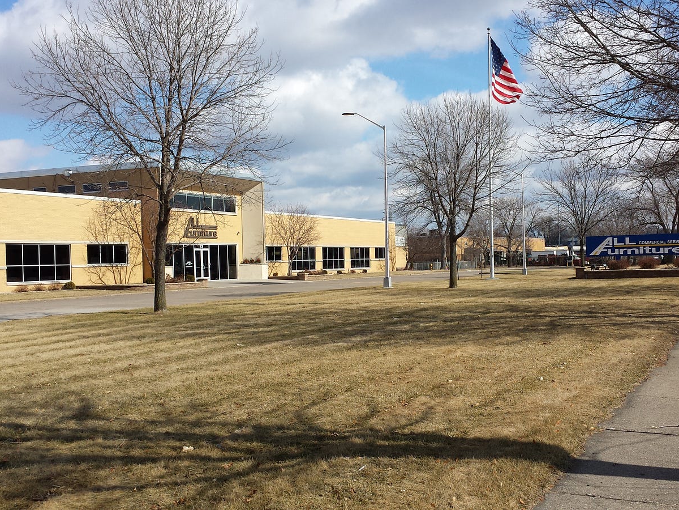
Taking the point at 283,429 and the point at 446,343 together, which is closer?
the point at 283,429

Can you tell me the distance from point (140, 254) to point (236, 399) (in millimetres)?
38637

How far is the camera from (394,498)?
433 centimetres

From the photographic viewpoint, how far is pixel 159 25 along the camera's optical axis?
17.5 m

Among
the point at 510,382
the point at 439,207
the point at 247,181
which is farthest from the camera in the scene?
the point at 247,181

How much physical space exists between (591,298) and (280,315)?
1090cm

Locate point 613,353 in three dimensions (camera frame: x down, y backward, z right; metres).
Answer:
(1.56, -9.77, 4.32)

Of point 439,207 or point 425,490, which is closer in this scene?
point 425,490

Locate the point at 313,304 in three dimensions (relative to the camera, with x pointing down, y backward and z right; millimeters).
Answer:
(1679, -21455, -865)

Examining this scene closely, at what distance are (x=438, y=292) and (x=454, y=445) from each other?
22.2 m

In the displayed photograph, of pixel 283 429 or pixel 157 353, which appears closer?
pixel 283 429

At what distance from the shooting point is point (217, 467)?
513cm

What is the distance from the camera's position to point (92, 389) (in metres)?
8.34

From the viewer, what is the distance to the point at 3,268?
35880 millimetres

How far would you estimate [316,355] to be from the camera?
33.7 ft

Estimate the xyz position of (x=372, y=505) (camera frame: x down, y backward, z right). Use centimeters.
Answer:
(169, -424, 22)

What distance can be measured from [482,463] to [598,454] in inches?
41.9

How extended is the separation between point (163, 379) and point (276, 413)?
8.81ft

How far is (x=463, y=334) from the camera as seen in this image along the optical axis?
41.0 feet

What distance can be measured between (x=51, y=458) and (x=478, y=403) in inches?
167

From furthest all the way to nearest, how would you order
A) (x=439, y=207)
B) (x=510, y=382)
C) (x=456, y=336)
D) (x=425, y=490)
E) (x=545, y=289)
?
(x=439, y=207) → (x=545, y=289) → (x=456, y=336) → (x=510, y=382) → (x=425, y=490)

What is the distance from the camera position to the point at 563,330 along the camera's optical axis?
12.6m

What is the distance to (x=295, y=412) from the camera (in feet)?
22.1
